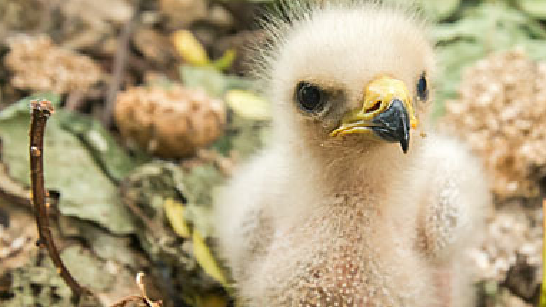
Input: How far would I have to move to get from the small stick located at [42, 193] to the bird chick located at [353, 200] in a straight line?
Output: 9.6cm or so.
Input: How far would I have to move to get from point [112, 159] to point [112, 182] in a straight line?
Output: 1.1cm or so.
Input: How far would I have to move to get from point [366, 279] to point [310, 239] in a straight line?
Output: 2.2cm or so.
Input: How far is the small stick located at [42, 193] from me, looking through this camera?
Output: Maybe 27.7cm.
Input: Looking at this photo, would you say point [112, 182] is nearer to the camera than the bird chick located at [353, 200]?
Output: nope
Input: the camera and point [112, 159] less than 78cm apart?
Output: yep
